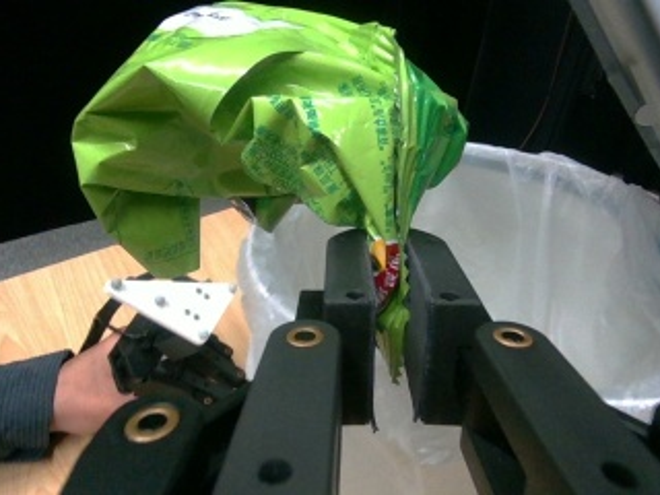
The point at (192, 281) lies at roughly 31 centimeters from the camera.
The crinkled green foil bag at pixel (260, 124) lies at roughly 9 centimeters from the camera.
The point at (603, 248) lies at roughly 25 centimeters from the camera.
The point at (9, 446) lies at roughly 33 centimeters from the camera.
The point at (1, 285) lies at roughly 52 centimeters from the camera.
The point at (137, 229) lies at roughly 13 centimeters from the camera.
